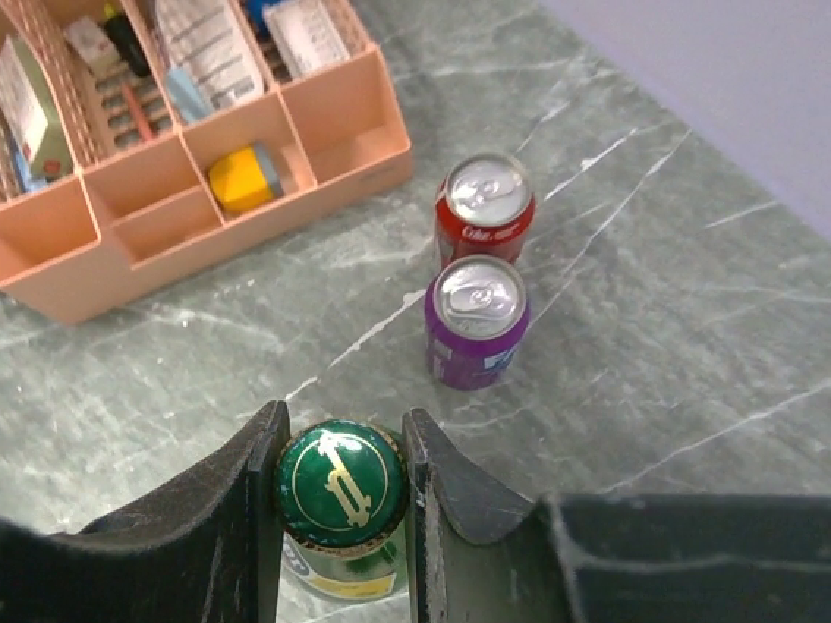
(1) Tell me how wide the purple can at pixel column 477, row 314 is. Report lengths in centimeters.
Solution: 6.1 cm
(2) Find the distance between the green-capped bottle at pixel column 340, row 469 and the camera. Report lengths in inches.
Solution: 4.5 in
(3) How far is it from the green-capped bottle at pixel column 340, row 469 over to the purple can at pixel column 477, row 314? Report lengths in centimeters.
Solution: 24.1 cm
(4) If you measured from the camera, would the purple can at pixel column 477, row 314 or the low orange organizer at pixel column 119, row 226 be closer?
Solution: the purple can
